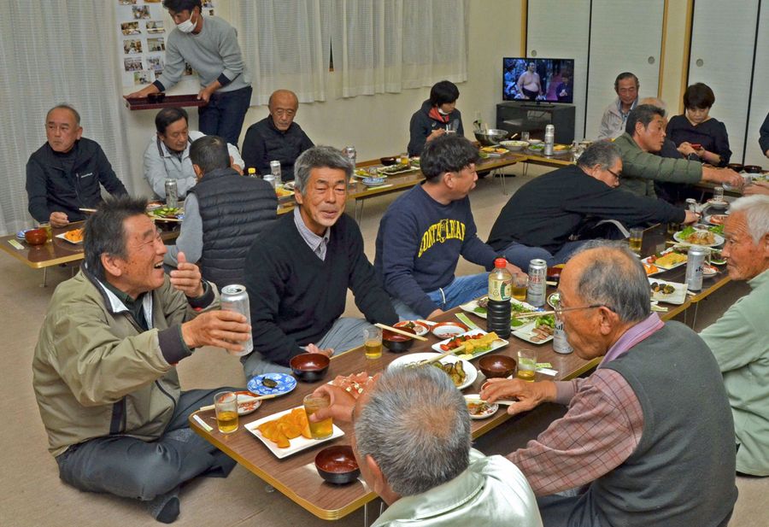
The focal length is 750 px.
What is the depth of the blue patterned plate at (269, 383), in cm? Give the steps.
Edge pixels: (246, 384), (297, 384)
Actual span ≈ 18.4 cm
Apparent span = 297 − 246 = 51 px
Depth = focal length × actual span ÷ apparent span = 750 × 18.4 ÷ 51 = 270.6 cm
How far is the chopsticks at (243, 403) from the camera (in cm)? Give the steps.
Edge pixels: (205, 406), (275, 397)
Actual span ≈ 24.6 cm
Apparent span = √((275 − 205)² + (406 − 397)²) = 71 px
Depth = focal length × actual span ÷ apparent span = 750 × 24.6 ÷ 71 = 259.9 cm
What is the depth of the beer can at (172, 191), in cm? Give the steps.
Edge pixels: (170, 178), (172, 208)
Actual span ≈ 20.9 cm
Apparent span = √((172 − 170)² + (208 − 178)²) = 30 px
Depth = focal length × actual span ÷ apparent span = 750 × 20.9 ÷ 30 = 522.5 cm
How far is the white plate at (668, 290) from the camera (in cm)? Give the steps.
Edge pixels: (650, 285), (688, 291)
Actual span ≈ 18.3 cm
Apparent span = √((688 − 650)² + (291 − 285)²) = 38 px
Depth = focal length × actual span ÷ apparent span = 750 × 18.3 ÷ 38 = 361.2 cm
